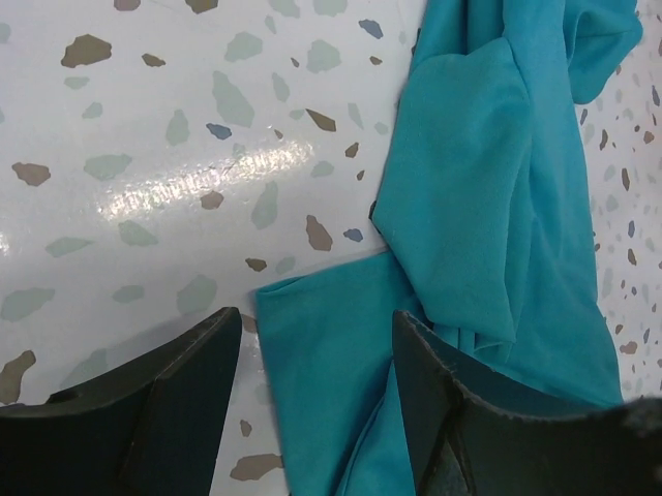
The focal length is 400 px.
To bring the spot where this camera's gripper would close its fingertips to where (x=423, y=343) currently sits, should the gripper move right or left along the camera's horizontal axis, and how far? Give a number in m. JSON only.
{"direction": "right", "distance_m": 0.031}

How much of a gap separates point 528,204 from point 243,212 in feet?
0.470

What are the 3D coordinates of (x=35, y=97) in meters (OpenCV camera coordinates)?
(-0.112, -0.057, 0.147)

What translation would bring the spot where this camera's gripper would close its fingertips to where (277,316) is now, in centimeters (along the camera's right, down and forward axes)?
(-2.1, 0.7, 4.5)

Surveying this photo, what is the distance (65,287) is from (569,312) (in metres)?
0.241

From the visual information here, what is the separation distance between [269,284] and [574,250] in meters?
0.184

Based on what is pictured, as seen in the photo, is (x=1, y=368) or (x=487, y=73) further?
(x=487, y=73)

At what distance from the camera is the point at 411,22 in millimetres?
236

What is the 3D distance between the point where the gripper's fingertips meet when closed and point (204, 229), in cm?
6.7

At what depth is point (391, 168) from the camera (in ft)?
0.728

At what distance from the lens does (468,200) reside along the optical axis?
0.653 feet

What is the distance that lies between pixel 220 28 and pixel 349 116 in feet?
0.242

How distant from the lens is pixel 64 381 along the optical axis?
15.1 cm

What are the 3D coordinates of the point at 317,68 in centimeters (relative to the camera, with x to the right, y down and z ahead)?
(-1.1, -9.3, 20.5)

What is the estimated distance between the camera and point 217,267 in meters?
0.180

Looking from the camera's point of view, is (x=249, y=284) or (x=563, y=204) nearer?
(x=249, y=284)

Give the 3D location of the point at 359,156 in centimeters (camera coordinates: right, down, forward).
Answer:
(1.2, -5.1, 21.8)

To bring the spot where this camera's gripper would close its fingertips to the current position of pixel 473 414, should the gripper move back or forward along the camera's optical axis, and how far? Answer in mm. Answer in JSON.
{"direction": "back", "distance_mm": 83}

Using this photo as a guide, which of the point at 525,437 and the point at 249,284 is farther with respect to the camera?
the point at 249,284

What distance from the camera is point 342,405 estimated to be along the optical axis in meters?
0.210

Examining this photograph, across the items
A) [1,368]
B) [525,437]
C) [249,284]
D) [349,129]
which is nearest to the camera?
[525,437]

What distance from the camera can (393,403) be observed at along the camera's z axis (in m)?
0.207

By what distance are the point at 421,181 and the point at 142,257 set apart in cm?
13.9

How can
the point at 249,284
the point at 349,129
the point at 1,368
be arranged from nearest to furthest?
1. the point at 1,368
2. the point at 249,284
3. the point at 349,129

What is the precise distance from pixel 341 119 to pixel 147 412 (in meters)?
0.175

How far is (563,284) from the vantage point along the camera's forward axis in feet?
0.733

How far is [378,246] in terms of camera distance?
0.223 meters
